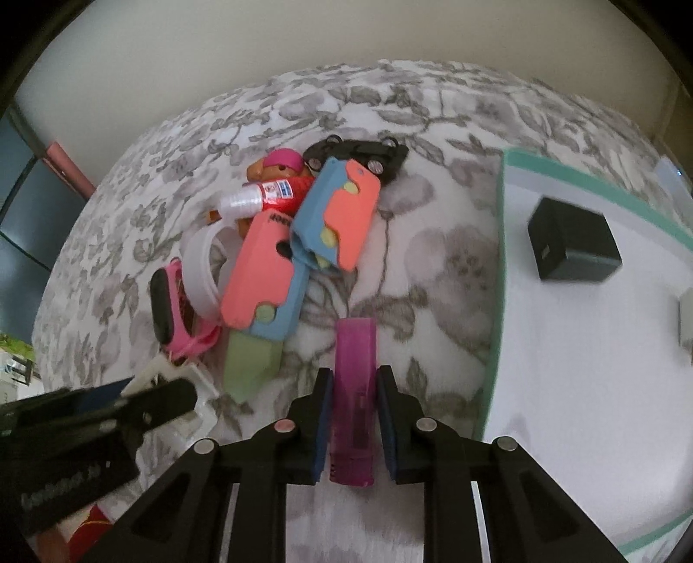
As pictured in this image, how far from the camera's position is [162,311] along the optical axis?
0.114m

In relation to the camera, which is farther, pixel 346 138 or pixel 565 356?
pixel 346 138

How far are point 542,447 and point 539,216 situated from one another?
12.3 centimetres

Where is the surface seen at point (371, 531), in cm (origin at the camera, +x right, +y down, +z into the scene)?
(1.0, 11.1, 9.6)

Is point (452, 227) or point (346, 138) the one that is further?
point (346, 138)

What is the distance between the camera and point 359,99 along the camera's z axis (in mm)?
227

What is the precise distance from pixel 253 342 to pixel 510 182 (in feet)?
0.631

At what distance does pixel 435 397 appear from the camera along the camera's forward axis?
117 mm

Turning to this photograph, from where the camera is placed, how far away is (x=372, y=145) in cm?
15.9

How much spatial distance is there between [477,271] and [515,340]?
4.4 cm

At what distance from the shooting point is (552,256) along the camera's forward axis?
108 millimetres

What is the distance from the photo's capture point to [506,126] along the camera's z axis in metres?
0.180

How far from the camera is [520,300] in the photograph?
0.122m

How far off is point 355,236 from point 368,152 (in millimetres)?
65

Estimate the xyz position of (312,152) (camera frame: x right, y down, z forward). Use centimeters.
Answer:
(-2.8, -11.2, 17.1)

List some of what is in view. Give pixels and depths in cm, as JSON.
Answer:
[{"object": "black charger cube", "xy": [572, 243], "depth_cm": 9.6}, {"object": "red glue bottle", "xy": [269, 195], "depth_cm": 13.8}, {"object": "teal-rimmed white tray", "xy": [505, 260], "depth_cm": 10.3}, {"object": "translucent purple lighter", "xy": [353, 355], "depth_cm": 12.0}]

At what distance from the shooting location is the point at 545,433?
9.3cm
